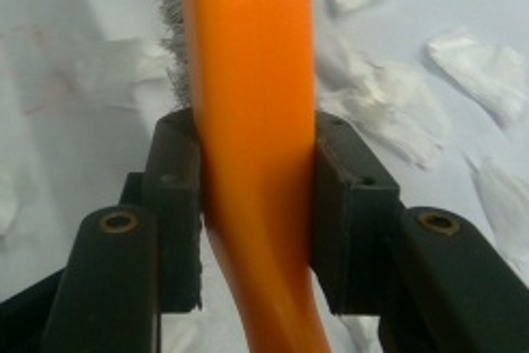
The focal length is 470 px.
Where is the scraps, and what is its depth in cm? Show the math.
Position in the image: (476, 69)
Opposite edges: (448, 35), (526, 103)
Span in pixels = sqrt((526 - 448)^2 + (103 - 35)^2) = 103 px
True span ≈ 5.2 cm
Depth = focal length * true span / span in pixels = 470 * 5.2 / 103 = 23.7 cm
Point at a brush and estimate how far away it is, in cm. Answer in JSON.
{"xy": [248, 46], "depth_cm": 8.4}
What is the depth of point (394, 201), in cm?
7.5
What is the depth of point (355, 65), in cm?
23.2
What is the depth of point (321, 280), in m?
0.09
